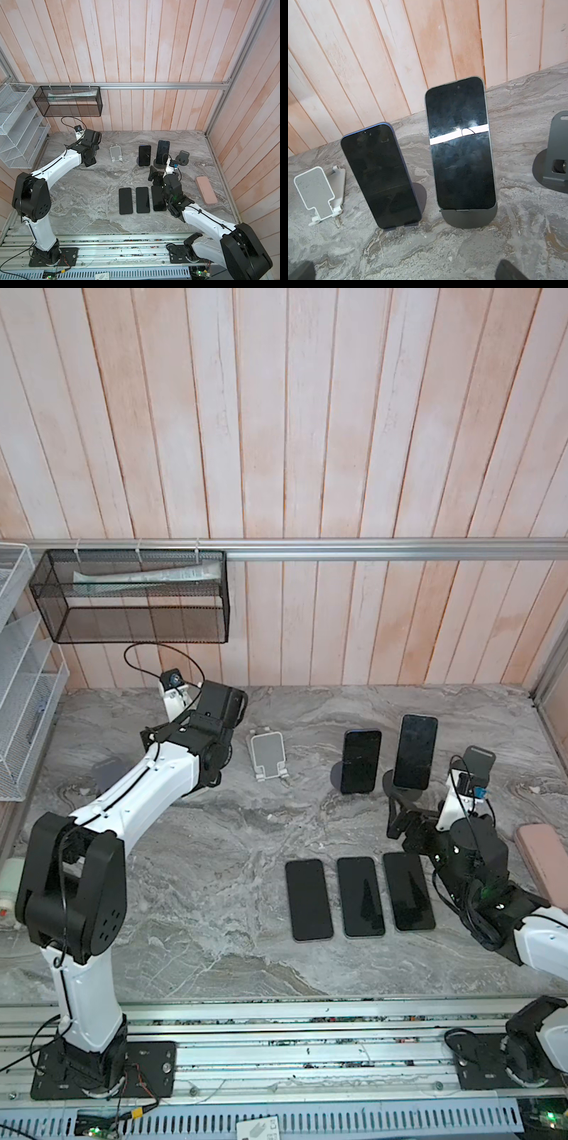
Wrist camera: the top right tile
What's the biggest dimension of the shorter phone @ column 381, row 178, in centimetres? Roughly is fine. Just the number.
15

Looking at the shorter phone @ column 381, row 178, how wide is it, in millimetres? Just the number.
71

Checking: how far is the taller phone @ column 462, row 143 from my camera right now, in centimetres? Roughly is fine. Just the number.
23

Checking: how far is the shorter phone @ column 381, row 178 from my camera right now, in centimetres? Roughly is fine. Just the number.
26

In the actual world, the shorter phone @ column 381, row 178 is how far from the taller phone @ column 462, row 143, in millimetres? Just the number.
112

